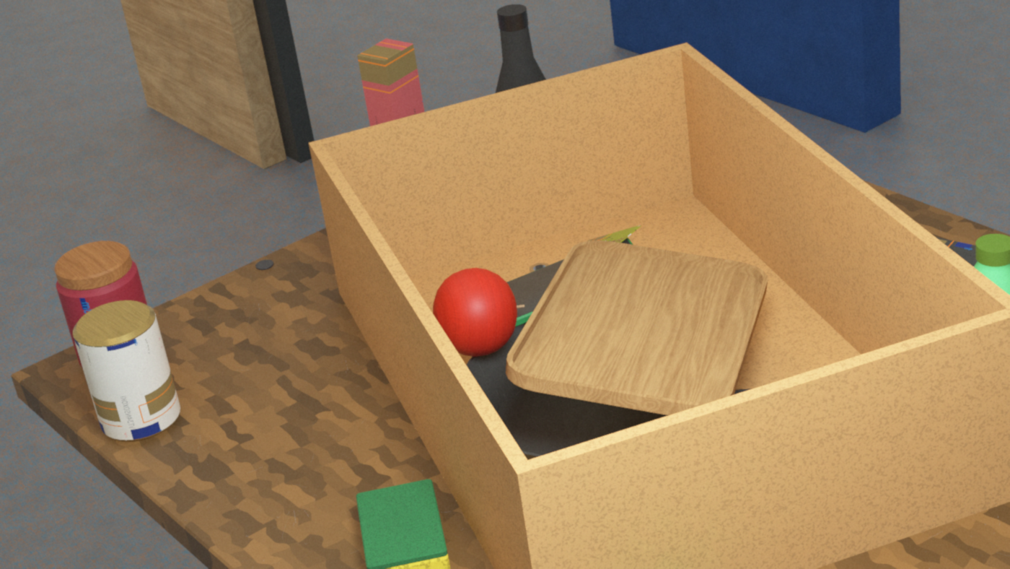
the coin near (264, 264) → the can near (127, 370) length:
0.32 meters.
the can near (127, 370) depth:
1.54 meters.
depth reading for the coin near (264, 264):
1.83 meters.
the sponge near (402, 527) camera distance:
1.38 meters.
the tray near (640, 328)/point (967, 15) farther from lens:
Point (967, 15).
estimated depth of point (586, 34):
4.30 meters.
point (689, 494) distance from lens:
1.24 meters.
